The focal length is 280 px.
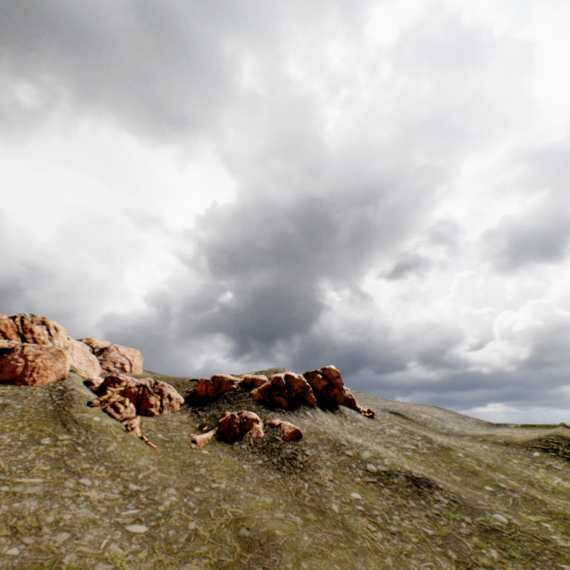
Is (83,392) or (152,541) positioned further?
(83,392)

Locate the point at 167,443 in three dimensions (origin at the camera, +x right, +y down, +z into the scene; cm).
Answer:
(-1482, 2012, 3606)

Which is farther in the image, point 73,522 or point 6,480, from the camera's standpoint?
point 6,480

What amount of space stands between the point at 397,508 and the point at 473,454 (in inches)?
989

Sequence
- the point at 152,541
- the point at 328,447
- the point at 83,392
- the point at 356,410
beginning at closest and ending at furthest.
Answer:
the point at 152,541 → the point at 328,447 → the point at 83,392 → the point at 356,410

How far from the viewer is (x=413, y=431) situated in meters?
49.7

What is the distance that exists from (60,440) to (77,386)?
15.4 m

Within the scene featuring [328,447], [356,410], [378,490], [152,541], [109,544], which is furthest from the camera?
[356,410]

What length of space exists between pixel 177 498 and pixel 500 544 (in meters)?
29.7

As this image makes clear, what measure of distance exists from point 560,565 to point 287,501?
2344 centimetres

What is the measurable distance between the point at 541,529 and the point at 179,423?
143 feet

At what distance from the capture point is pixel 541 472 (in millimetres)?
40875

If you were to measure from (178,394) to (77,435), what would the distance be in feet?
66.5

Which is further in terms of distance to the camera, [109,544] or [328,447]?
[328,447]

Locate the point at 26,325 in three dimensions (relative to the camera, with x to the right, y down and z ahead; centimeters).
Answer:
(-5220, 818, 5750)

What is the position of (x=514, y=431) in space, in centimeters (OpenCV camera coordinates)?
(5331, 3406, 6625)

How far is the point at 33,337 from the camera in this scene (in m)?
56.7

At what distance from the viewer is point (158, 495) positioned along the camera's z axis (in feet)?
85.6

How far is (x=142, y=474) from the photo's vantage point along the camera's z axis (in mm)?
28000

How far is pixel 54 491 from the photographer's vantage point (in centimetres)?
2267

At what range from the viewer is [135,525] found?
22328 millimetres

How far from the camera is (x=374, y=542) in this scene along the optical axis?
79.7 feet

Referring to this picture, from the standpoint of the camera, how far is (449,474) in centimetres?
3725
